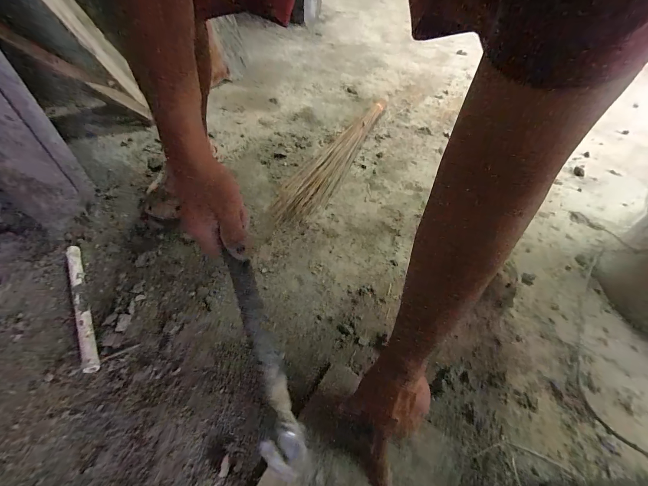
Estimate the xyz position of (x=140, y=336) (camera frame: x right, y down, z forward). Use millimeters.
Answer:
(-318, 162, 498)

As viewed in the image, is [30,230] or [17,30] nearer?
[30,230]

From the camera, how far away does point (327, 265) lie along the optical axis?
2.027ft

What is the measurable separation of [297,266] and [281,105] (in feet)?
2.43

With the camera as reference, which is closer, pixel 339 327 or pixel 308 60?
pixel 339 327

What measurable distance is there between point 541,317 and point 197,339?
648 mm

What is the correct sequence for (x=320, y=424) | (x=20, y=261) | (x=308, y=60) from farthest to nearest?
1. (x=308, y=60)
2. (x=20, y=261)
3. (x=320, y=424)

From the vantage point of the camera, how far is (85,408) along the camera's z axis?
0.43m

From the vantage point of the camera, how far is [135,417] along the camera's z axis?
1.397 ft

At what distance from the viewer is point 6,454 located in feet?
1.30

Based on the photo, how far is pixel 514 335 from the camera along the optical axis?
53.5 cm

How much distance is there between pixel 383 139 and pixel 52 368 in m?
0.99

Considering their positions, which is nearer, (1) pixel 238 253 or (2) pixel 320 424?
(2) pixel 320 424

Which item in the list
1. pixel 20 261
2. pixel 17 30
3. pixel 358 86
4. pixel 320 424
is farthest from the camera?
pixel 358 86

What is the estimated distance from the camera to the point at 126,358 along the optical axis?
47.6cm

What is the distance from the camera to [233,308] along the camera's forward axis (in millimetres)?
541

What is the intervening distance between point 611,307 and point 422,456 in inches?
20.47

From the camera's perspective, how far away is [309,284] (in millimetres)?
586

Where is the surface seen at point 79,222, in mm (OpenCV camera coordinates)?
(-537, -46, 628)

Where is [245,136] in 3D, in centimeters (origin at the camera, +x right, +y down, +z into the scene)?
(-26.2, -35.2, 94.7)

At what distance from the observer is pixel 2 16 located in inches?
26.68

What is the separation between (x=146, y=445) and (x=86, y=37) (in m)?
1.05

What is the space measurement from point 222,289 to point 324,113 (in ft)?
2.55
